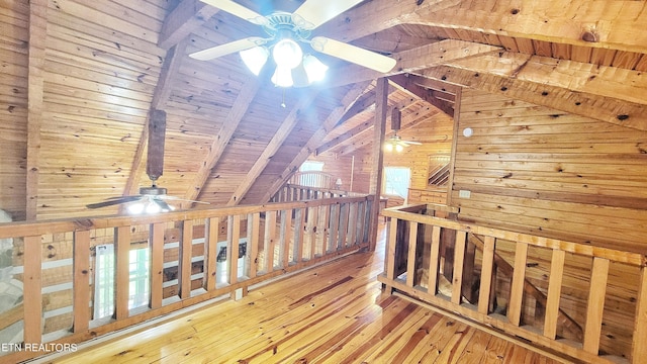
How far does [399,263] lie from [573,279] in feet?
6.81

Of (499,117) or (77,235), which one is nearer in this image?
(77,235)

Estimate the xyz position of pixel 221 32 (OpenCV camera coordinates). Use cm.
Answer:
(-99, -146, 269)

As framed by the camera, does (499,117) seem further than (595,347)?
Yes

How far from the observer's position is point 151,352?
174cm

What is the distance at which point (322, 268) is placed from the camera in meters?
3.26

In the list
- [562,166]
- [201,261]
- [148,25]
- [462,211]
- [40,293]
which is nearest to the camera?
[40,293]

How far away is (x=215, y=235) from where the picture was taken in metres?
2.22

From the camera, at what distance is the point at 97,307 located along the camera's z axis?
3.62 metres

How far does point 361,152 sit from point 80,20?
31.8 feet

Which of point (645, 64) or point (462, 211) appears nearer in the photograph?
point (645, 64)

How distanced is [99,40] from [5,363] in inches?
92.5

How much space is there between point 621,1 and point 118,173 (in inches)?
194

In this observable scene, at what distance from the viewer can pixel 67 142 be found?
3.04m

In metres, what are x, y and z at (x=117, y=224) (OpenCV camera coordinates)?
(-1.29, 0.27, 1.72)

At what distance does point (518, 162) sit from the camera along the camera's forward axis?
3.41m

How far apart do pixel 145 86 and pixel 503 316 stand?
3884mm

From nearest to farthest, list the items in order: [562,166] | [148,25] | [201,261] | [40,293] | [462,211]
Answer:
1. [40,293]
2. [148,25]
3. [562,166]
4. [462,211]
5. [201,261]

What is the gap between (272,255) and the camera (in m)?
2.70

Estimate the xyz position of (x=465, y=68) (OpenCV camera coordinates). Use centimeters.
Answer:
(116, -93, 225)

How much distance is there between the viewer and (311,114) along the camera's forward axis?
4270 millimetres

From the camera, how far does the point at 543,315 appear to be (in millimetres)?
3375

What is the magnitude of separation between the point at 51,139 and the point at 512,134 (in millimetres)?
5280
